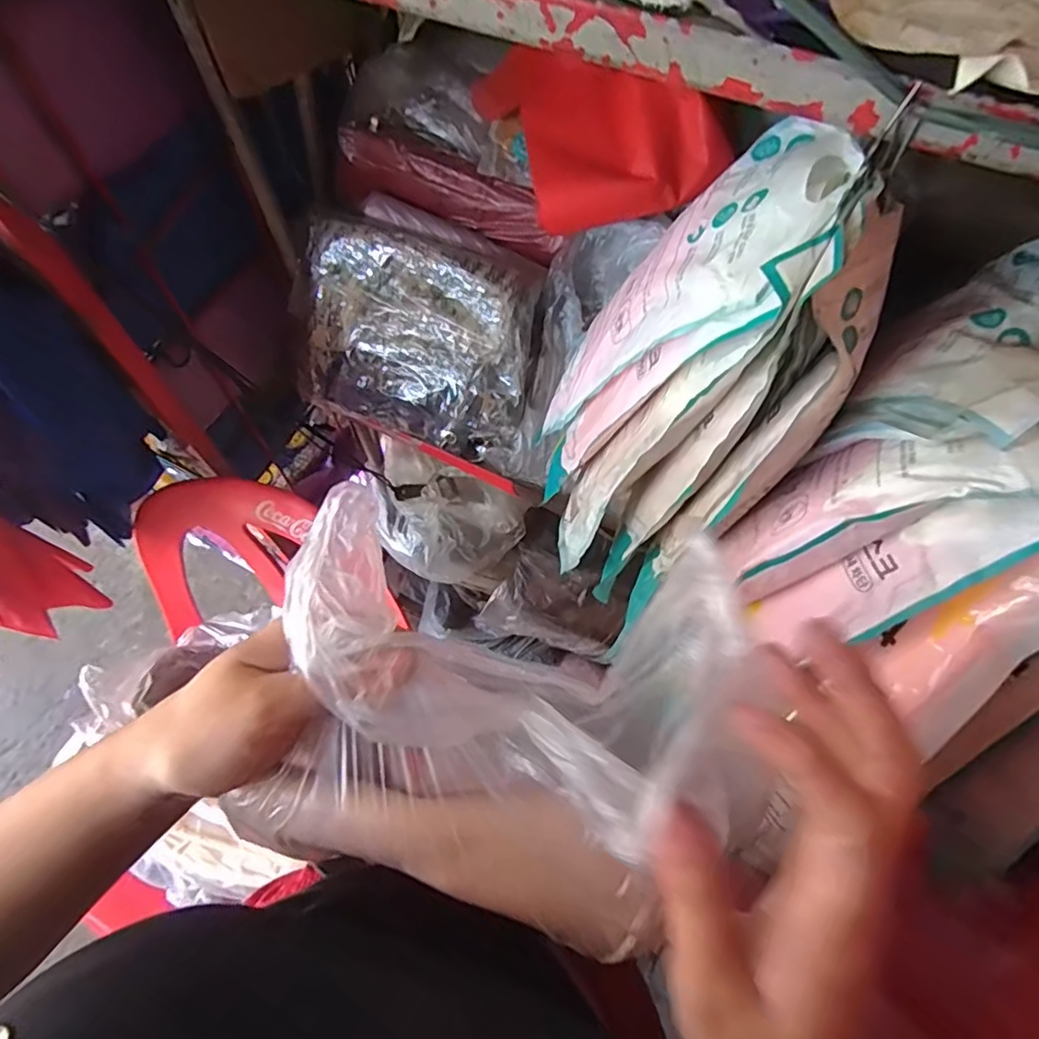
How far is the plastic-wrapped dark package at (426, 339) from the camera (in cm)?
52.0
